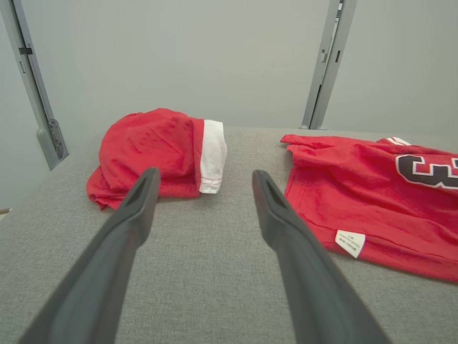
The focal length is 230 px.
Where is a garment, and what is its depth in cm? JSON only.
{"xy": [405, 194], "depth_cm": 28.1}
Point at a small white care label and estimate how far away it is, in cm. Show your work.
Position in the image: (349, 240)
Endpoints: (335, 238), (362, 247)
Size in pixels = sqrt((362 - 335)^2 + (247 - 238)^2) = 28 px
Actual size ≈ 2.8 cm
Depth = focal length * actual size / size in pixels = 230 * 2.8 / 28 = 23.0 cm
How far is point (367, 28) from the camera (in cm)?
69.3
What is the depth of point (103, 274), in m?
0.062
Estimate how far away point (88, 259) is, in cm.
6.4
